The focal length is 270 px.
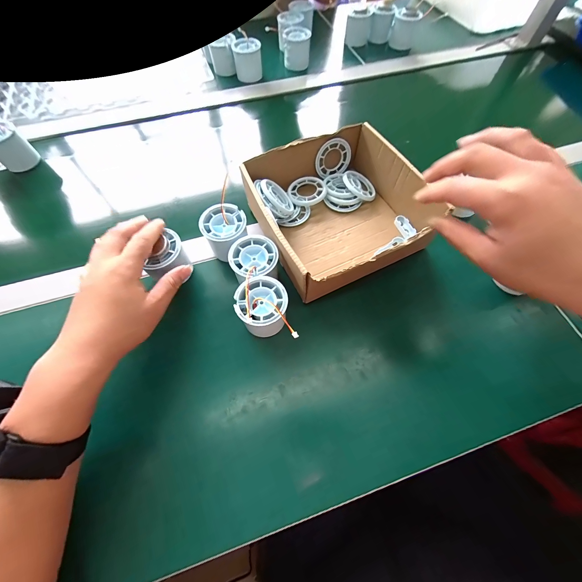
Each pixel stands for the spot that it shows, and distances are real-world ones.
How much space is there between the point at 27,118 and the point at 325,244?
589 mm

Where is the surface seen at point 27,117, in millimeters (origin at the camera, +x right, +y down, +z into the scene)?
(-475, -312, 478)

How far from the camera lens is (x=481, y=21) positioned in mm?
649

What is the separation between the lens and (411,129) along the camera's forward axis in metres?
0.870

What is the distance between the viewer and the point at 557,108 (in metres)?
0.620

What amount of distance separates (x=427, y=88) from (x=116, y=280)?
0.964 metres

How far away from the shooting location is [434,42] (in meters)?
0.628

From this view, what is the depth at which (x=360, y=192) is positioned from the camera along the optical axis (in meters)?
0.383

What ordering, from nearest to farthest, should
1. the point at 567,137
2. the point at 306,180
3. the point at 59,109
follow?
the point at 306,180
the point at 59,109
the point at 567,137

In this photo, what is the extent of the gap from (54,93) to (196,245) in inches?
19.01

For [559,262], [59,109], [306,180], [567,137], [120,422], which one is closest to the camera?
[559,262]

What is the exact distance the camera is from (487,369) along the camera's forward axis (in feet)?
1.071

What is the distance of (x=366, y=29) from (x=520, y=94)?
0.443m

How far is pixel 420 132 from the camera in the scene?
0.862 m

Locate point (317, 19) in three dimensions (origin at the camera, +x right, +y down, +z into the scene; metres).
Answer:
(0.066, -0.667, 0.654)

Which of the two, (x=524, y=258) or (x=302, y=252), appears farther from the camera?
(x=302, y=252)

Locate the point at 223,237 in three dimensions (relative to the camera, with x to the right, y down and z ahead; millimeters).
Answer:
(-80, -63, 314)

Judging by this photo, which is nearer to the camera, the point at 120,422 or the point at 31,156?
the point at 120,422

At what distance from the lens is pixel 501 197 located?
174mm

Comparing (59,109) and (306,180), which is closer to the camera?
(306,180)

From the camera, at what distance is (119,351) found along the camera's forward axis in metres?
0.226

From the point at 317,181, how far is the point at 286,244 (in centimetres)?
16.7

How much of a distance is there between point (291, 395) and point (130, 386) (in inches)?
6.58
